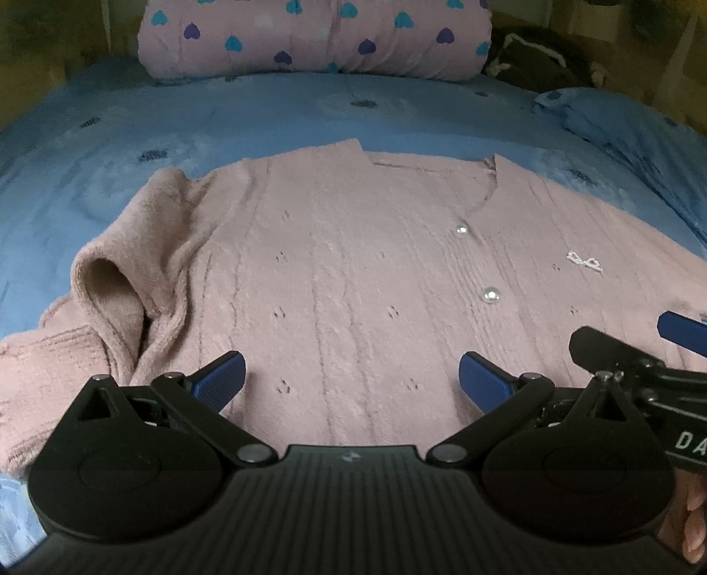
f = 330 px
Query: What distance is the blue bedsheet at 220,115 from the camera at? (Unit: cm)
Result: 45.2
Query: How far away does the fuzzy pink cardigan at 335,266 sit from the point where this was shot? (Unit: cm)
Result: 22.6
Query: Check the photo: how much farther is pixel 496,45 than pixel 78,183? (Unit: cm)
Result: 54.1
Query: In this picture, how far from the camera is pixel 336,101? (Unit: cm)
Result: 52.5
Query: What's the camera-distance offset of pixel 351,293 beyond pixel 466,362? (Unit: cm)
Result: 7.6
